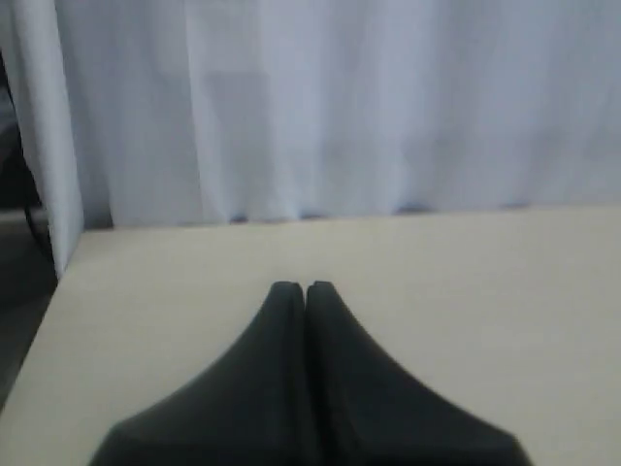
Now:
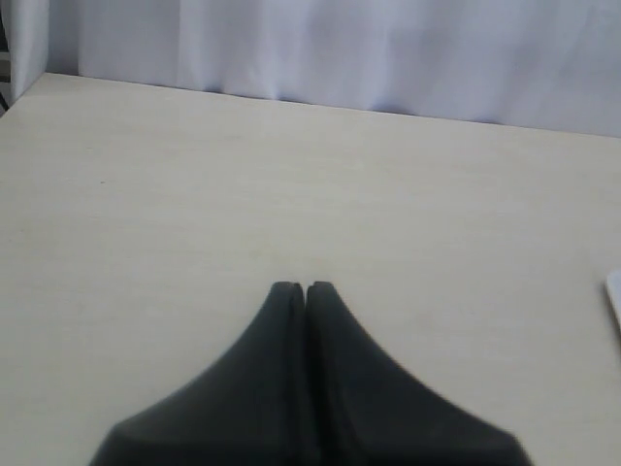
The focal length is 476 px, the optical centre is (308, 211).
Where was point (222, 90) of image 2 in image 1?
[247, 219]
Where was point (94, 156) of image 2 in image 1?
[135, 333]
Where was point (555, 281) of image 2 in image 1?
[593, 431]
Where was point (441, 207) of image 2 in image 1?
[471, 342]
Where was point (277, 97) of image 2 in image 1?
[299, 217]
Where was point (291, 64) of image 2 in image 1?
[308, 187]
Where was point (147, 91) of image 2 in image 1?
[177, 232]
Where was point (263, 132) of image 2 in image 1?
[288, 266]
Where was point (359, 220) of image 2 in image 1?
hidden
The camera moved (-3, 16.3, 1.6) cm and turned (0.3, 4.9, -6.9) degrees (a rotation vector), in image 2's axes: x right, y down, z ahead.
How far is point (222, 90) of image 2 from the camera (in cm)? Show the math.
Match in image 1: (247, 219)
Lens distortion: small
Corrected for the turn = (247, 219) rotated by (-0.3, -4.9, 6.9) degrees = (204, 212)
Shift in y = 212 - 90 = 122 px
Pixels from centre = 212 - 211 = 1 px
Depth = (focal length * move down - pixels from centre * move ahead) / shift = (476 * 16.3 - 1 * 1.6) / 122 = (7758.8 - 1.6) / 122 = 7757.2 / 122 = 63.6 cm
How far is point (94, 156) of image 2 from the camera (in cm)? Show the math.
Match in image 1: (135, 333)
Lens distortion: small
Corrected for the turn = (135, 333) rotated by (-0.3, -4.9, 6.9) degrees = (73, 315)
Shift in y = 315 - 156 = 159 px
Pixels from centre = 315 - 211 = 104 px
Depth = (focal length * move down - pixels from centre * move ahead) / shift = (476 * 16.3 - 104 * 1.6) / 159 = (7758.8 - 166.4) / 159 = 7592.4 / 159 = 47.8 cm
